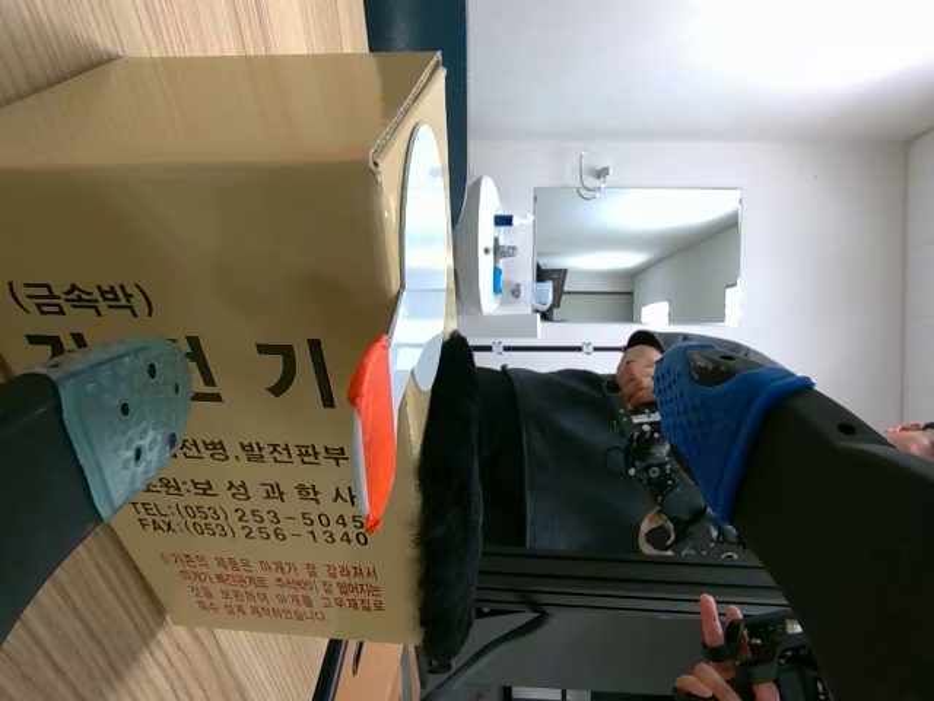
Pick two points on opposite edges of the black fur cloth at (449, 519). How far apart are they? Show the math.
Physical size ~ 11.1 cm
Edges: (444, 661), (456, 334)
Size in pixels = sqrt((456 - 444)**2 + (661 - 334)**2) = 327 px
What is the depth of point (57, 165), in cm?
10.6
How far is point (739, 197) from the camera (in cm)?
256.6
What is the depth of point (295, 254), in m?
0.116
